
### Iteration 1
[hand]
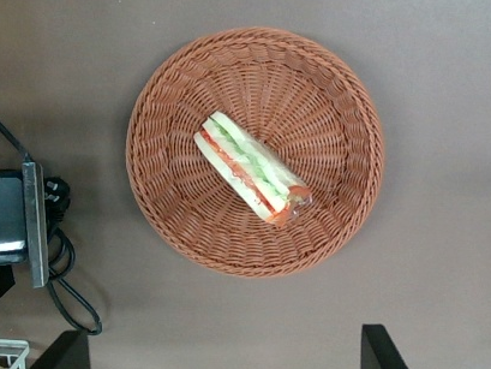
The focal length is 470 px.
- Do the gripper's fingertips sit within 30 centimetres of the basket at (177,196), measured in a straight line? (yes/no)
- no
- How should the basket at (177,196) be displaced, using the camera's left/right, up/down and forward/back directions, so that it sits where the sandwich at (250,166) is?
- right by 9.8 centimetres, up by 3.5 centimetres and back by 8.7 centimetres

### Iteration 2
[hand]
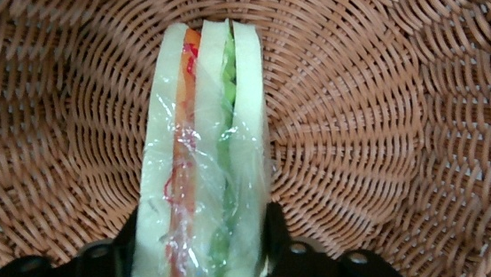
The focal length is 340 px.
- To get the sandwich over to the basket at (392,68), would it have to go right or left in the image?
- right
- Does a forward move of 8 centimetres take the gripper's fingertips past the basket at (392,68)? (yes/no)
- yes
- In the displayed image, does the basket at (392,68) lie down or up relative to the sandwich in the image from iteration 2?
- up
